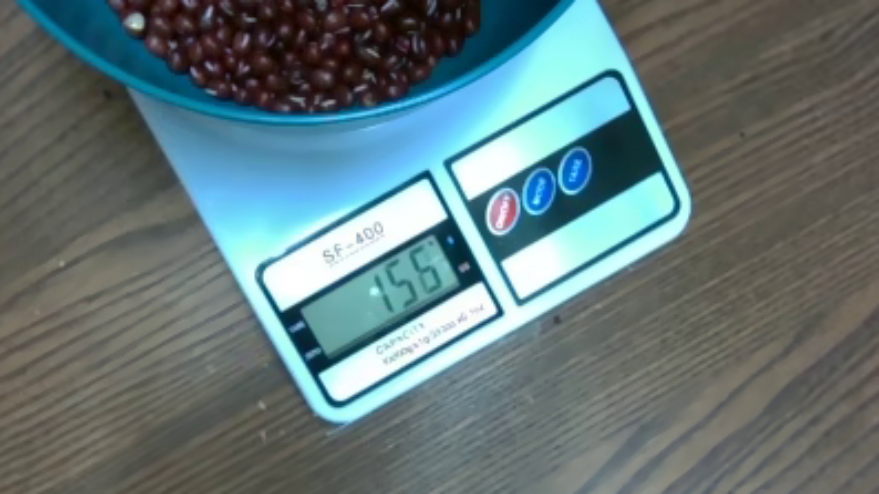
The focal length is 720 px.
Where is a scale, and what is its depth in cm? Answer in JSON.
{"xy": [421, 227], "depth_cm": 24.2}
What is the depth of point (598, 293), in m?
0.265
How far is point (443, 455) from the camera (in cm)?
26.3
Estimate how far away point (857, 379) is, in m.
0.270
